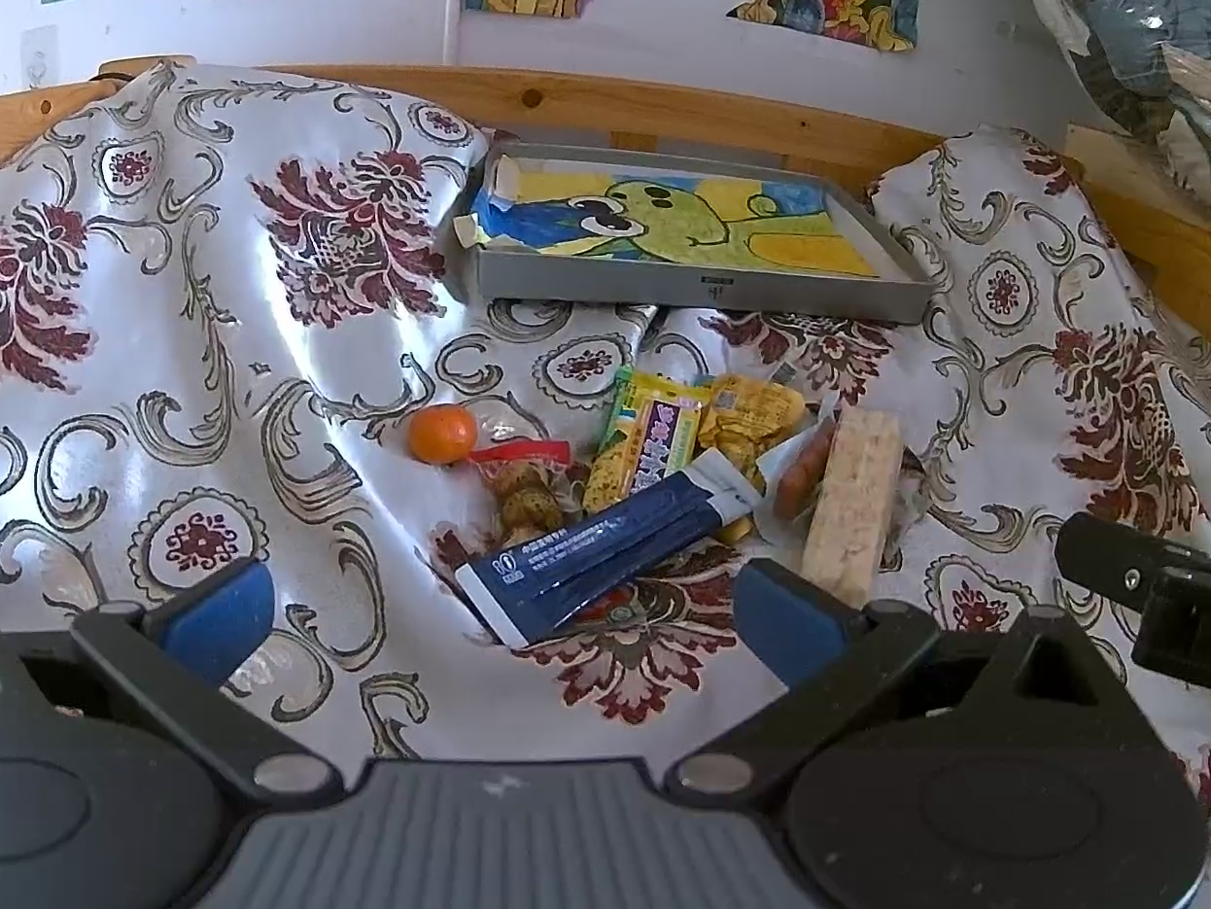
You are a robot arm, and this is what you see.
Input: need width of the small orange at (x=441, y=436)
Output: About 3.9 centimeters
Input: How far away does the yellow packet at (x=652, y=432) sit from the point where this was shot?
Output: About 40.1 centimeters
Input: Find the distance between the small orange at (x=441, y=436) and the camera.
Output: About 38.7 centimeters
